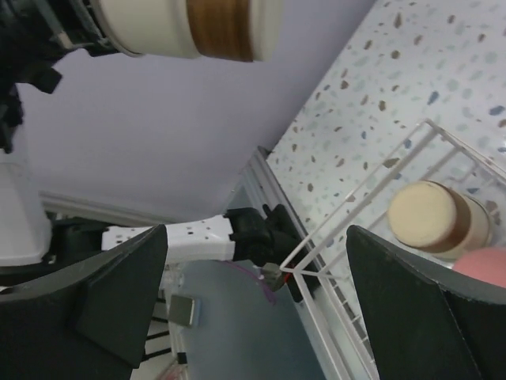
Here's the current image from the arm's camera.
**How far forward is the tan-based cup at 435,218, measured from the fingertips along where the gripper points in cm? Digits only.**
8.3

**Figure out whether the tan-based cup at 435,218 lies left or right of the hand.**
right

